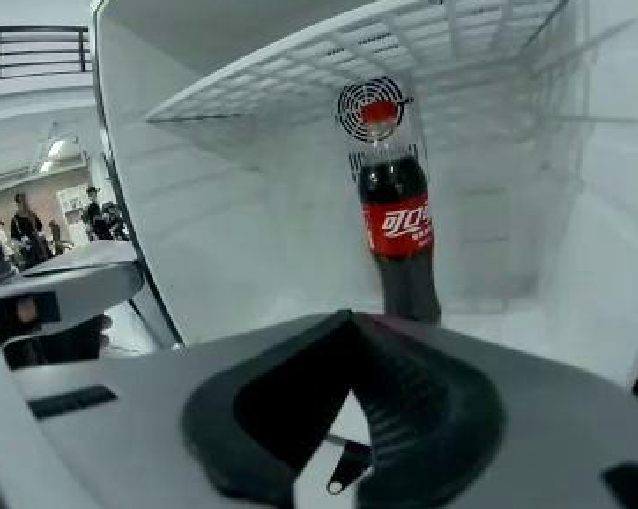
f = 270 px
Input: Tell me the distance from the viewpoint to pixel (150, 78). Give it in centimetres. Digits only.
Output: 22
Input: Let me know the depth of pixel (166, 273). Give it in centimetres. Digits only.
Output: 27
Input: depth of pixel (252, 140)
Give it in centimetres. Digits only.
Output: 35
Input: which is deeper pixel (337, 90) or pixel (381, 131)
Output: pixel (337, 90)
